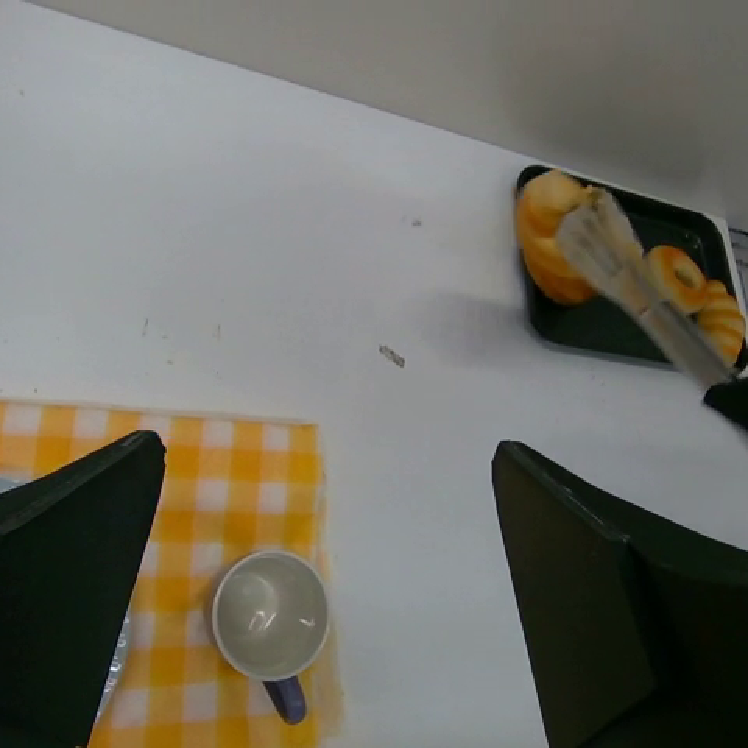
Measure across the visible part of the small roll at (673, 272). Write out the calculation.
True size ≈ 9.7 cm
Edge pixels: (651, 250), (704, 303)
Size in pixels = √((704 − 651)² + (303 − 250)²) = 75 px
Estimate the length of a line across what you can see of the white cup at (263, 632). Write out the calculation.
True size ≈ 8.2 cm
Edge pixels: (252, 678), (285, 551)
Size in pixels = √((285 − 252)² + (678 − 551)²) = 131 px
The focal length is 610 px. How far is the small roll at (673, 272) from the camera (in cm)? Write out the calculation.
Depth = focal length × true size ÷ size in pixels = 610 × 9.7 ÷ 75 = 78.9 cm
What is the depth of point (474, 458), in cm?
62.0
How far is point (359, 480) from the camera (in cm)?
56.8
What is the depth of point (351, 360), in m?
0.604
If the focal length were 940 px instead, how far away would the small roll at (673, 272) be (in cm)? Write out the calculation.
Depth = focal length × true size ÷ size in pixels = 940 × 9.7 ÷ 75 = 121.6 cm
